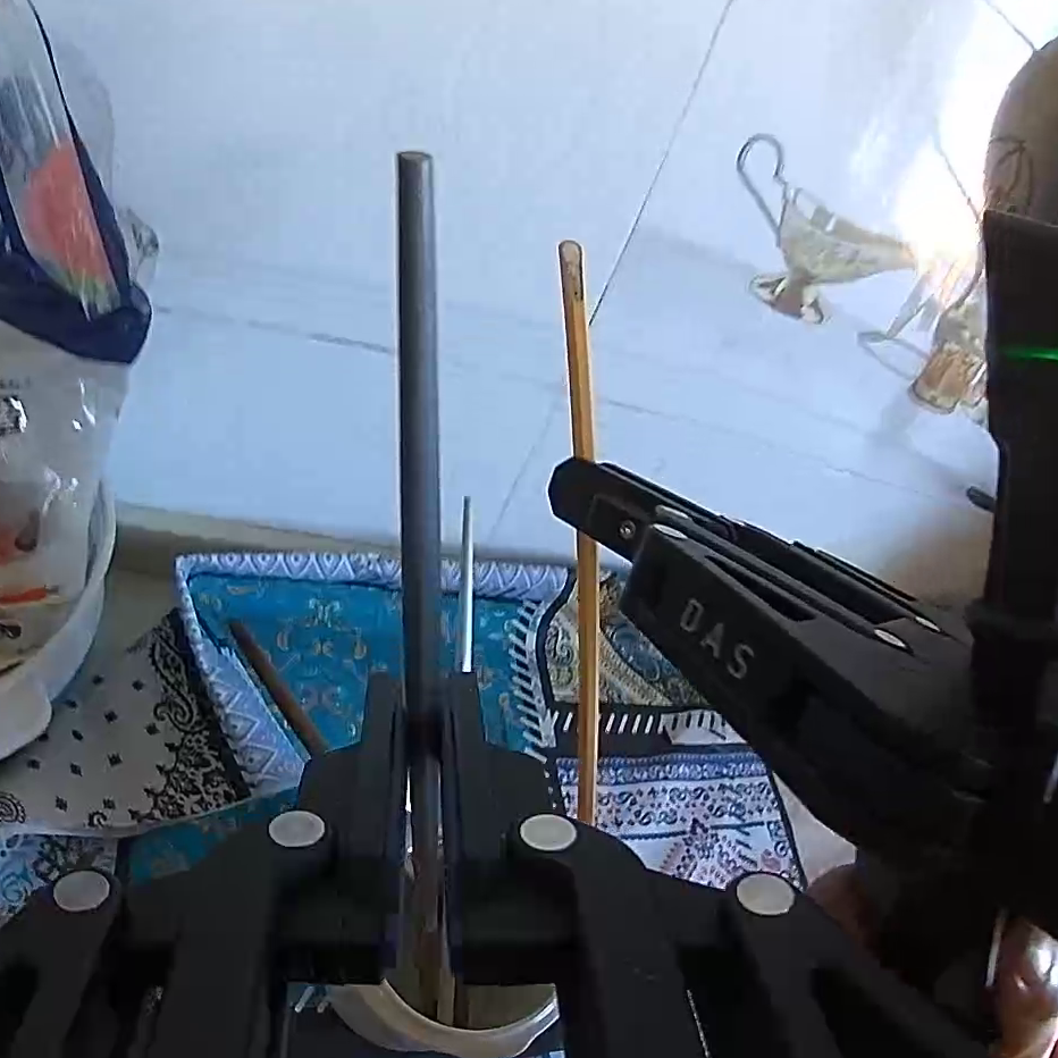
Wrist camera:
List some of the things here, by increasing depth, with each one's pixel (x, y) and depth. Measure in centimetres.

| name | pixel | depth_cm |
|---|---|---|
| blue patterned cloth | [164, 851] | 28.7 |
| blue patterned cloth | [710, 815] | 38.2 |
| blue patterned cloth | [325, 641] | 40.4 |

